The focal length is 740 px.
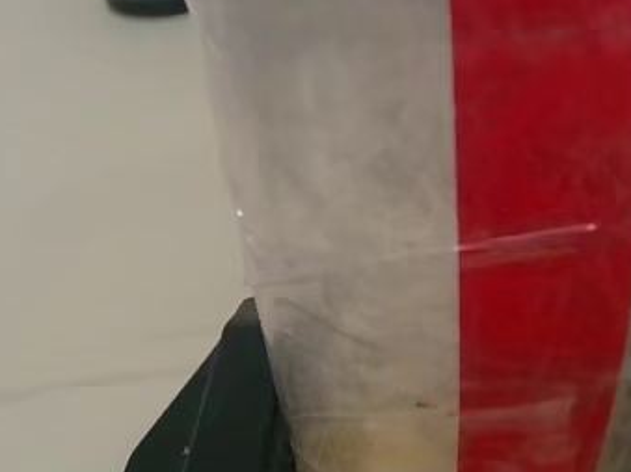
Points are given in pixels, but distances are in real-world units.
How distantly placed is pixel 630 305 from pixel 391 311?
1.9cm

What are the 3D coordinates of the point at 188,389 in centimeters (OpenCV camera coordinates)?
(-1.1, 1.4, 6.8)

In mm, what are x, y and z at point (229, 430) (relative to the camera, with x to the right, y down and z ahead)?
(-7, 17, 63)

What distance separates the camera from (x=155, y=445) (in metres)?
0.064

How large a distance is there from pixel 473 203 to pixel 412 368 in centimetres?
1.5

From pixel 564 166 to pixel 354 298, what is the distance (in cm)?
1.9

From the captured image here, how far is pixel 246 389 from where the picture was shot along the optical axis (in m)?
0.067

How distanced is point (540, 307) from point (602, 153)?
0.013 meters

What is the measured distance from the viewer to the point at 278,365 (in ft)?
0.218

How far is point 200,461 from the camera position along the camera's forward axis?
0.062 metres

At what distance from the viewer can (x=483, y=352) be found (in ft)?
0.189

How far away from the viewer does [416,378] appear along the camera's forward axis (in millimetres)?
60

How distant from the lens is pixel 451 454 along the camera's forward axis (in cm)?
6.2

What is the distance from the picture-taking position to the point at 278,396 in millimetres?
68

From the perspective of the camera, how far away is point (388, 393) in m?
0.061

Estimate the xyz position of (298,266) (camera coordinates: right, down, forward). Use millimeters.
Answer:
(-1, 3, 61)

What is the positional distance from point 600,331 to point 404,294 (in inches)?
0.63
